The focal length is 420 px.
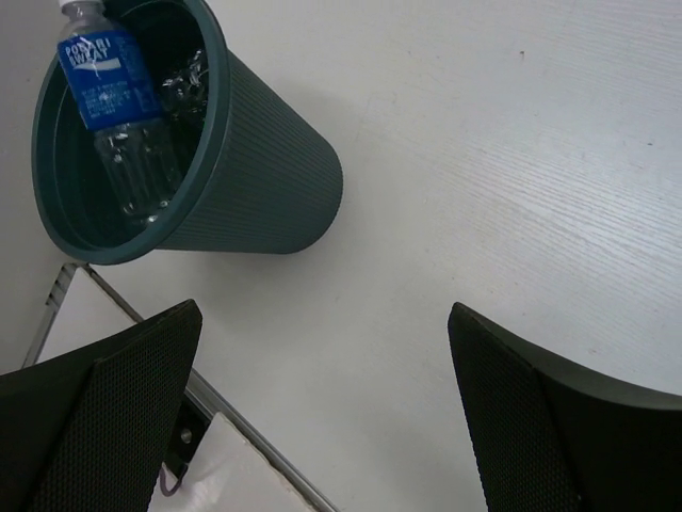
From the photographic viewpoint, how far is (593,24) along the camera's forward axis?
1.309 ft

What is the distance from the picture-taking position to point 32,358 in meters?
0.780

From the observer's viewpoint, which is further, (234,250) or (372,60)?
(372,60)

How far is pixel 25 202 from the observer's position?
64.6cm

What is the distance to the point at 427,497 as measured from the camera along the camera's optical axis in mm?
429

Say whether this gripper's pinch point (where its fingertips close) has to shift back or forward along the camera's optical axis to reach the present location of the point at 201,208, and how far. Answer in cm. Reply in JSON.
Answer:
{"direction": "forward", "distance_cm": 14.8}

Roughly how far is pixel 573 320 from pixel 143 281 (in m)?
0.598

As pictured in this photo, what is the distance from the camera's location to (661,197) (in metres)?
0.362

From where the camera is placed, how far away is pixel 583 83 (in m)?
0.398

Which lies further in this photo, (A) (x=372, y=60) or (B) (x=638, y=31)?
(A) (x=372, y=60)

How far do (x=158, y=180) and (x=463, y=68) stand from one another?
0.338 m

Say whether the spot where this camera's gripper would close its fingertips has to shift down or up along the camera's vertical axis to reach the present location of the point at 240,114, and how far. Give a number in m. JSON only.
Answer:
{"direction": "up", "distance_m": 0.127}

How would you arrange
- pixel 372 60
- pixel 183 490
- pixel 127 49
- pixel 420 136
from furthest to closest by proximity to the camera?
pixel 183 490, pixel 372 60, pixel 420 136, pixel 127 49

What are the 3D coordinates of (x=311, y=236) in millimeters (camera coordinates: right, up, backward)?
(-34, 30, -486)

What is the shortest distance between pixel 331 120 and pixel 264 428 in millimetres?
400

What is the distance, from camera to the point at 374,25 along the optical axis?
1.669ft

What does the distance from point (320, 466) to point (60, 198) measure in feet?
1.302

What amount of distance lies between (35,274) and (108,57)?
0.549 m

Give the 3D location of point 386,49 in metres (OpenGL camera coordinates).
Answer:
(0.054, 0.256, -0.499)

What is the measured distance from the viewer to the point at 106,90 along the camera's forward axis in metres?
0.336

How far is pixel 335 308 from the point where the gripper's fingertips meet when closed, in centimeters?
35.2

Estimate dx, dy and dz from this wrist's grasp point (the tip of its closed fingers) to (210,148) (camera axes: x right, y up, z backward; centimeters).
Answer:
(-8.2, 9.3, -13.1)

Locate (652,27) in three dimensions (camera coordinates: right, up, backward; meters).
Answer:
(0.283, 0.214, -0.377)

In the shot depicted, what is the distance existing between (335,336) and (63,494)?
16.67 inches

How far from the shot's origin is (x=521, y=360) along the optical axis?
0.303 ft

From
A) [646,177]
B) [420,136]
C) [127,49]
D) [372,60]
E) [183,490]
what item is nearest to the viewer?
[127,49]

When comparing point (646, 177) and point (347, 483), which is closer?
point (646, 177)
